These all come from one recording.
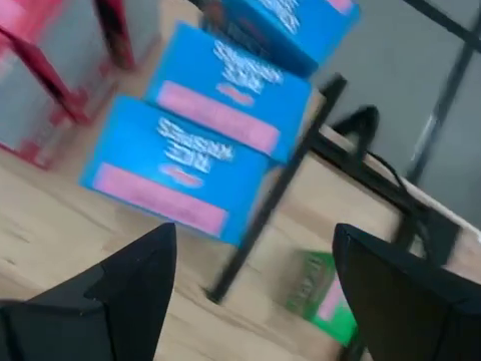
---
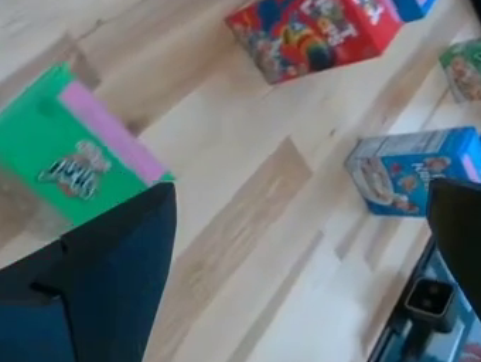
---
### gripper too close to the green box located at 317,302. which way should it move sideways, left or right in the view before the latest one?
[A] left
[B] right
[A]

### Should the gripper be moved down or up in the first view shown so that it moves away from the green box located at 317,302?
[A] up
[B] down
[A]

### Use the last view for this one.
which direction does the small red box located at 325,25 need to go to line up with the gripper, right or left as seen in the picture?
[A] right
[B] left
[B]

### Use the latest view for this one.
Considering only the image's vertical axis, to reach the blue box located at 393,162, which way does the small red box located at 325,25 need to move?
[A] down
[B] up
[A]

